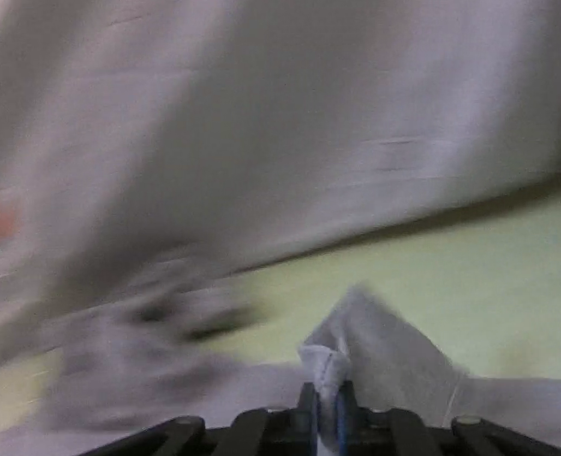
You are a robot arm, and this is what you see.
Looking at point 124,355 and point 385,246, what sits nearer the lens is point 124,355.
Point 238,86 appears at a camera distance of 0.341 meters.
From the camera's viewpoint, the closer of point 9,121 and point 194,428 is point 194,428.
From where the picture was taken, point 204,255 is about 0.416 meters away.
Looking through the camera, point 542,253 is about 0.290 meters away.
